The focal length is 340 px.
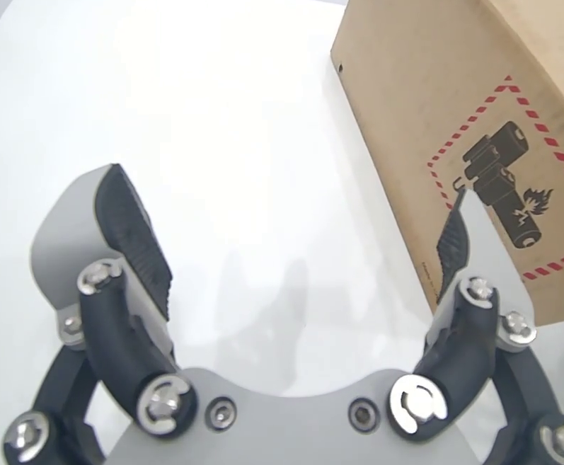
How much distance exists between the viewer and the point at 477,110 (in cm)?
18.3

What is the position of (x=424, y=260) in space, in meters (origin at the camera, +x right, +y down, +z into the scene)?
(0.109, 0.022, 0.261)

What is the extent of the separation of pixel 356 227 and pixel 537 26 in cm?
17.8

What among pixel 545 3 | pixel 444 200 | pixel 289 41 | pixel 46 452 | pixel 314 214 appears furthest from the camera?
pixel 289 41

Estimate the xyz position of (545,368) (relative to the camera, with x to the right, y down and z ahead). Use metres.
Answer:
(0.201, 0.105, 0.260)

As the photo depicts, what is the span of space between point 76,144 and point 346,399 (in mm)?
283

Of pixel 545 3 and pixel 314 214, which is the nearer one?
pixel 545 3

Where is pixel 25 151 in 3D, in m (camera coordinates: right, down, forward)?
(-0.199, -0.061, 0.252)

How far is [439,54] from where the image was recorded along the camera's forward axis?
199mm

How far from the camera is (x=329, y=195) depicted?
0.937ft

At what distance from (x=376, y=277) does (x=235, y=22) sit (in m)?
0.307

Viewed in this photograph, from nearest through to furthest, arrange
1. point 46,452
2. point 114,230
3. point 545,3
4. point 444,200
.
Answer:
point 46,452, point 114,230, point 545,3, point 444,200

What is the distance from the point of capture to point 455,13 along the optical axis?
17.8 centimetres

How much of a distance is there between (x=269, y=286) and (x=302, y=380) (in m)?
0.063

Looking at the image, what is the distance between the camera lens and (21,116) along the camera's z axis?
263 mm

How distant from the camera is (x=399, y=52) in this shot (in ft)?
0.773

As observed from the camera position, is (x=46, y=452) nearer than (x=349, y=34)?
Yes

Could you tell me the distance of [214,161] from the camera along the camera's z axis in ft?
0.915

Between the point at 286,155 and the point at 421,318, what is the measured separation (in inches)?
6.62

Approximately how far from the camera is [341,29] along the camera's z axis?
0.313 m

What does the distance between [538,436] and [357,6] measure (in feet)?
1.054

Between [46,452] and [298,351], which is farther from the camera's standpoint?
[298,351]

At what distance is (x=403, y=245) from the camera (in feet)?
0.917
